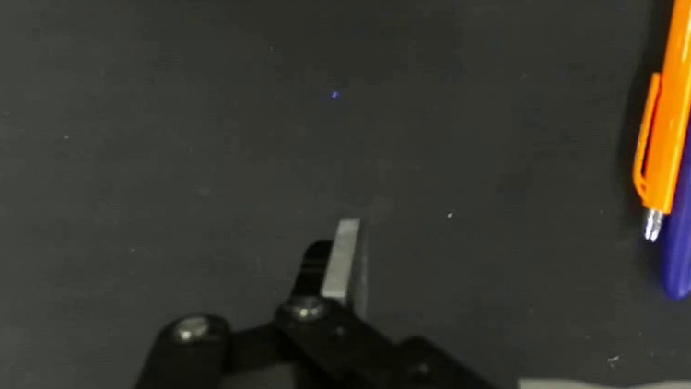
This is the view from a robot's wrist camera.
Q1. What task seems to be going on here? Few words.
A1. Unclear, gripper isn't visibly holding anything

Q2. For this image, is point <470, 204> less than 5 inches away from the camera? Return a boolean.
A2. false

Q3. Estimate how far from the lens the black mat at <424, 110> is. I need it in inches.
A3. 8

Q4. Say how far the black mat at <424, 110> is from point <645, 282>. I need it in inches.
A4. 4

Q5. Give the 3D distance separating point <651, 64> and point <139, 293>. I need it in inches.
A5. 8

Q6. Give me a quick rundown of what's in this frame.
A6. A dark, mostly empty surface with a few light specks on it fills most of the view. Black gripper parts with a metallic-looking finger come in from the bottom, and an orange pen lies beside a blue-purple object at the right edge. A bit of something pale shows at the bottom right.

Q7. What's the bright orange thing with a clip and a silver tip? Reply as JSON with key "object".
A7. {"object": "pen"}

